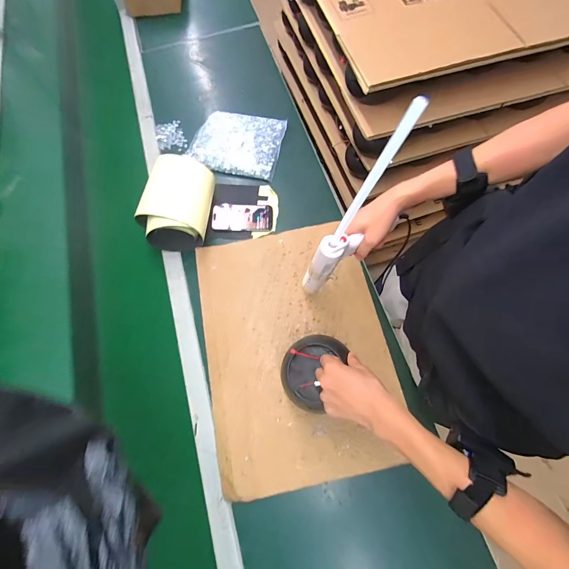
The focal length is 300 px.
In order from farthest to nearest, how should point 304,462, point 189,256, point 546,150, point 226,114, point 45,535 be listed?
point 226,114
point 189,256
point 304,462
point 546,150
point 45,535

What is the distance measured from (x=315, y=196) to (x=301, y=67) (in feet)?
2.136

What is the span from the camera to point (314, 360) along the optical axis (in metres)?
0.508

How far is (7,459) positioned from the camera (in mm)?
127

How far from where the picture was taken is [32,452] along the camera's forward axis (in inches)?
5.29

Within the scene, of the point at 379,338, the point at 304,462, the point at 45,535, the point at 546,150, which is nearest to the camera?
the point at 45,535

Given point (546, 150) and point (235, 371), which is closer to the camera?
point (546, 150)

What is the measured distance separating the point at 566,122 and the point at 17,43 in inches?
64.28

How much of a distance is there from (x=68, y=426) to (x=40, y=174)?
124.3 centimetres

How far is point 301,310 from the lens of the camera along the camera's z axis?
64.6cm

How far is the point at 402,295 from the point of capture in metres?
0.601

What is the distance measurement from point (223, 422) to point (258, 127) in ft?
2.360

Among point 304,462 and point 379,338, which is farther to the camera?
point 379,338

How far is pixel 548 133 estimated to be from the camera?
1.098 feet

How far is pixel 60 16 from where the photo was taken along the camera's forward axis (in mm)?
1072

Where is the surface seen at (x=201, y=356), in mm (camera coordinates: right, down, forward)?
(-171, 150, 622)

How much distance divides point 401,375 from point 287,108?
0.930m

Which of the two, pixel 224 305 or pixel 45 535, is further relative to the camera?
pixel 224 305

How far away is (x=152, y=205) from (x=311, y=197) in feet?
1.203

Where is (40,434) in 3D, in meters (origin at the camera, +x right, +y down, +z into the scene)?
(-0.115, 0.071, 0.142)

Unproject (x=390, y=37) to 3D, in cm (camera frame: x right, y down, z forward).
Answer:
(22.4, -52.1, 63.5)

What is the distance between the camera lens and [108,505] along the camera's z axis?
0.142 m

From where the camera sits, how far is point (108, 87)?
92.8cm
